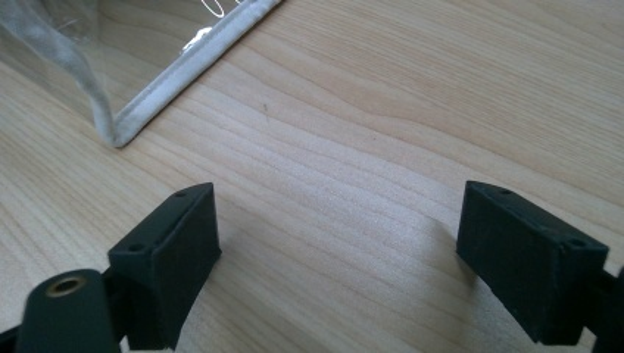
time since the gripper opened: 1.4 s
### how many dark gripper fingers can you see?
there are two dark gripper fingers.

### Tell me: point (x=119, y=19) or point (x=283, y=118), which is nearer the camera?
point (x=283, y=118)

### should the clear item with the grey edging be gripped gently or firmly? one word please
gently

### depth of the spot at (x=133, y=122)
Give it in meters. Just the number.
0.125

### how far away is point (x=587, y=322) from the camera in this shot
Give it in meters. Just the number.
0.061

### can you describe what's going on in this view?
a light wood-grain surface fills most of the view, with a dark gripper finger at the lower left and another at the lower right. at the top left there's part of a clear plastic item with pale grey fabric-like edging. nothing is being held between the fingers.

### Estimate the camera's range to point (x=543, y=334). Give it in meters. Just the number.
0.064

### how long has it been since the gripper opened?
it's been 1.4 s since the gripper opened.

